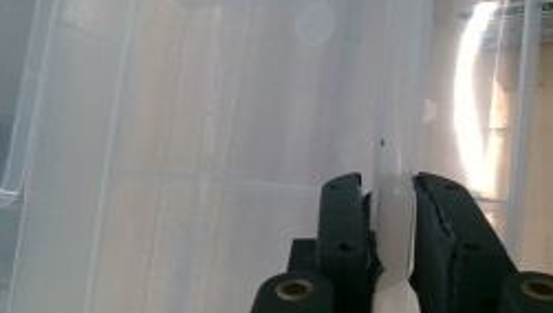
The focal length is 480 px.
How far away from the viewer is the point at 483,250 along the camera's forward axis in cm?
7.3

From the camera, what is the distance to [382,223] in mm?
104

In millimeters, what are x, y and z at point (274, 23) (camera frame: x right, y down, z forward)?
(0, -53, 195)

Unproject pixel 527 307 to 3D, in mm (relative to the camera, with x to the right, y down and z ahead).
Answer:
(35, 21, 61)

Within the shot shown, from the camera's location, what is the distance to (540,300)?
0.062m

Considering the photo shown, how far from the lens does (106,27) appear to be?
236 millimetres

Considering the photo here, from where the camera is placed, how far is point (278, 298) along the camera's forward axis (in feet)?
0.225

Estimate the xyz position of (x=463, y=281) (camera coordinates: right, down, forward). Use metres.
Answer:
(0.030, 0.020, 0.072)

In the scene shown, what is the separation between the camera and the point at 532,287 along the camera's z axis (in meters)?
0.066

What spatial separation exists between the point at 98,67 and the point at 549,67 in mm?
225

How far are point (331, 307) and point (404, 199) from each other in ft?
0.155

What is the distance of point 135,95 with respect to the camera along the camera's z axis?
22.5cm

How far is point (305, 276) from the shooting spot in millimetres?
73

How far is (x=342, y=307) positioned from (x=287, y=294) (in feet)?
0.036

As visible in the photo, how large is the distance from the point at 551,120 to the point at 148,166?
0.659ft

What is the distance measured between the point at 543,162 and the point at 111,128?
212 millimetres

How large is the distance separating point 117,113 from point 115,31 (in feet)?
0.126

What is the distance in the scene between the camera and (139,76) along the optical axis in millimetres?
226
